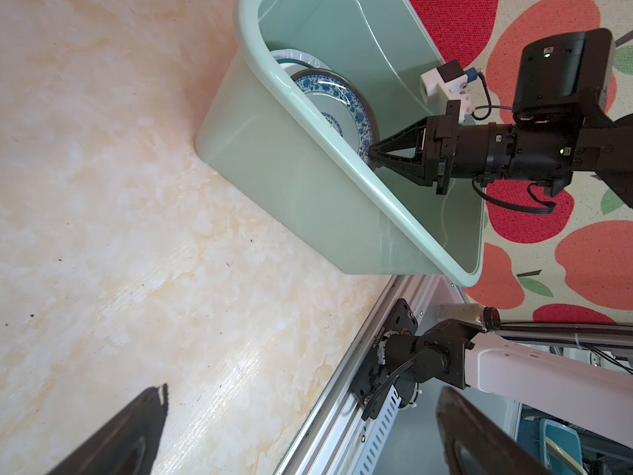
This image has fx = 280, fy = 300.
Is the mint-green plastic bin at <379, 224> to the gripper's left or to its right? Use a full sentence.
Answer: Relative to my fingers, the mint-green plastic bin at <379, 224> is on my right.
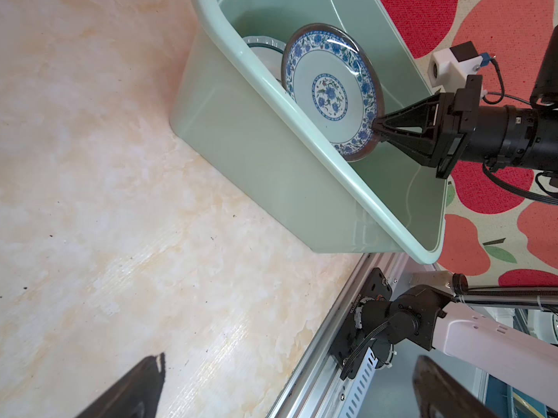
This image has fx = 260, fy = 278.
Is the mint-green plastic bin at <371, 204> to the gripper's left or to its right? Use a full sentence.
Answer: Relative to my fingers, the mint-green plastic bin at <371, 204> is on my right.
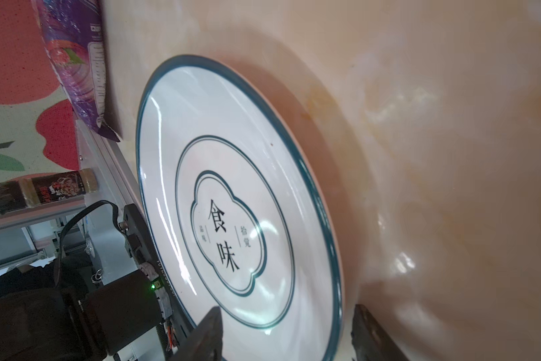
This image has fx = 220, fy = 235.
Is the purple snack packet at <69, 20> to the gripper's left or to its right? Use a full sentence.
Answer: Relative to my fingers, the purple snack packet at <69, 20> is on my left.
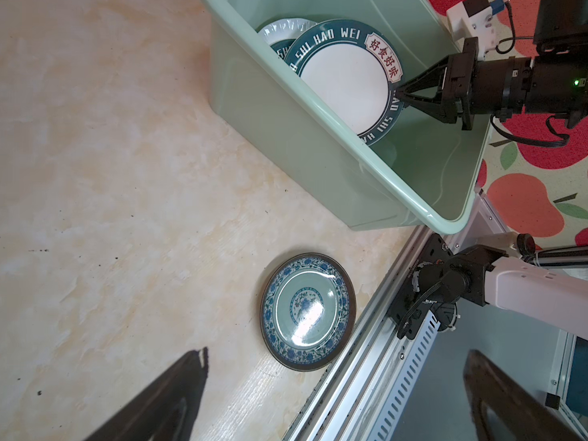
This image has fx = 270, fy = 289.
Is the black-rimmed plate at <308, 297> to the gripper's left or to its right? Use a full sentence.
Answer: Relative to my fingers, the black-rimmed plate at <308, 297> is on my left.
